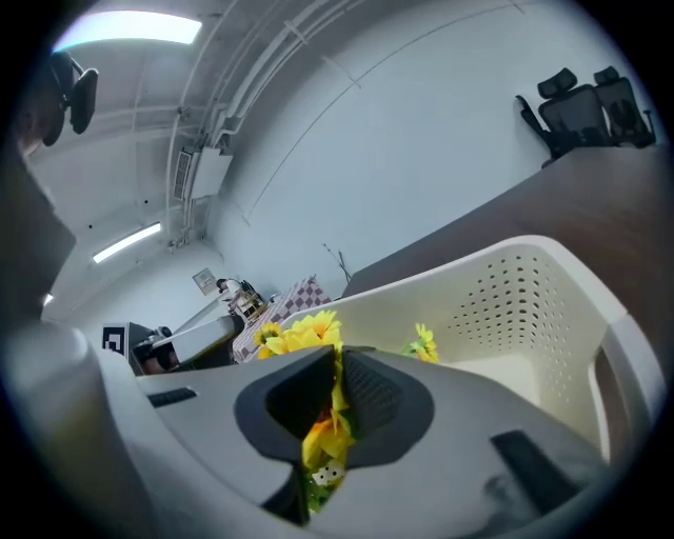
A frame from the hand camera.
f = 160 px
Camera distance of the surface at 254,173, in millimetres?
about 1975 millimetres
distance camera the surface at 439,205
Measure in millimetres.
about 1347 millimetres
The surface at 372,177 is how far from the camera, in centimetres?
about 147.5 centimetres
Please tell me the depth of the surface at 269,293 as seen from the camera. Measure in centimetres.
about 328.8 centimetres
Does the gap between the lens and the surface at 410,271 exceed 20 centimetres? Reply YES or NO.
YES
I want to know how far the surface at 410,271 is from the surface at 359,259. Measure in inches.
about 61.4 inches
